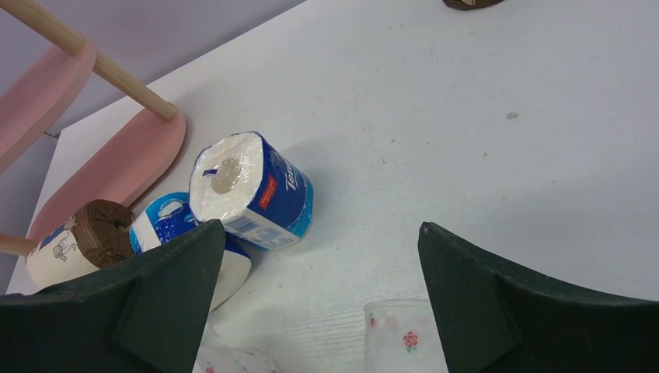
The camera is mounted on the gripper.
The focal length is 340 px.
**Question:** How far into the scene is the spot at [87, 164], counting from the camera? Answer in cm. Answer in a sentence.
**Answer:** The distance from the camera to the spot at [87, 164] is 66.1 cm.

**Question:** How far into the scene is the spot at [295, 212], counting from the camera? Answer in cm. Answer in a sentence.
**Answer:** The distance from the camera to the spot at [295, 212] is 38.1 cm.

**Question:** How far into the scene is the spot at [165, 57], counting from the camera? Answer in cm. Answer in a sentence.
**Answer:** The distance from the camera to the spot at [165, 57] is 71.1 cm.

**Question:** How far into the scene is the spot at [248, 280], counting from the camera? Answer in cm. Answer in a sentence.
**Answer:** The distance from the camera to the spot at [248, 280] is 42.1 cm.

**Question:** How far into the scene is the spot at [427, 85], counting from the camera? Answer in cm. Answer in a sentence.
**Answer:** The distance from the camera to the spot at [427, 85] is 42.6 cm.

